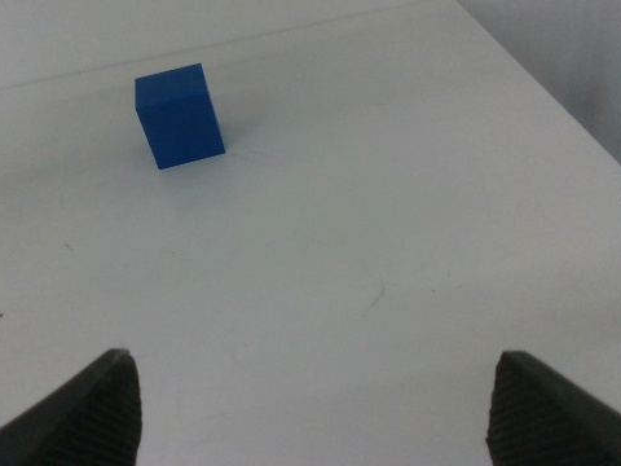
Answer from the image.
Work out how far the blue cube is from the camera's viewpoint. Approximately 40.8 cm
How wide does the hand have to open to take the blue cube? Approximately 5.1 cm
